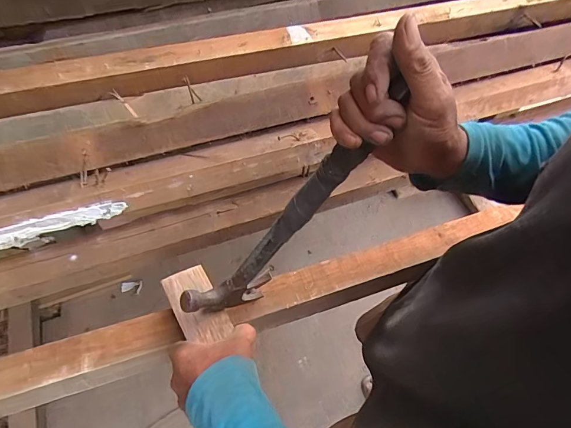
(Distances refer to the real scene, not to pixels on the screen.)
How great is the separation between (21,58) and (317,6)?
0.527m

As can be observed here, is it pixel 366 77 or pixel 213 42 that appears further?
pixel 213 42

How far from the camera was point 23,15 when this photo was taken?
778mm

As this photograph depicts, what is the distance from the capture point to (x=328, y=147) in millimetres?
594

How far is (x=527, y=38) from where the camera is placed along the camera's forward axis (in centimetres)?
68.4

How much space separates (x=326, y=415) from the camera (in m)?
1.119

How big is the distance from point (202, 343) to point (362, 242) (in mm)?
1137

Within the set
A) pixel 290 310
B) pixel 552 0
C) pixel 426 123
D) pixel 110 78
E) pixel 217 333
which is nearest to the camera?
pixel 426 123

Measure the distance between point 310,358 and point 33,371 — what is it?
900mm

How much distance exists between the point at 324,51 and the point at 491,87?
0.306m

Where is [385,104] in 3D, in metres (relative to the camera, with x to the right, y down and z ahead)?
(0.077, -0.084, 0.288)

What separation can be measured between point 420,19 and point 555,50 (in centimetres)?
26.1

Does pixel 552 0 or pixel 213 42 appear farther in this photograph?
pixel 552 0

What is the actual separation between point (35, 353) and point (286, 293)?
0.322 meters

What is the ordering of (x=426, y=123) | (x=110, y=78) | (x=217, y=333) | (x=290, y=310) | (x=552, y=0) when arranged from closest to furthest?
1. (x=426, y=123)
2. (x=217, y=333)
3. (x=290, y=310)
4. (x=110, y=78)
5. (x=552, y=0)

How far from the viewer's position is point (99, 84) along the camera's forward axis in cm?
61.6

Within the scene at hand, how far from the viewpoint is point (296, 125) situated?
0.609 metres

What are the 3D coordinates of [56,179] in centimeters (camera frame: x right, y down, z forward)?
(-32.4, -4.9, 55.0)

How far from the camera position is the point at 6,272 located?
1.787 feet

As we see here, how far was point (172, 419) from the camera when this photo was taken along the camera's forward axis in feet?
3.616

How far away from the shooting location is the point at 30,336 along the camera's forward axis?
4.193ft

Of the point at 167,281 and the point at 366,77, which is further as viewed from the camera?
the point at 167,281

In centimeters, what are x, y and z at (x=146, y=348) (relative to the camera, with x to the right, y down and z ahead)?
(-17.1, 16.6, 47.6)
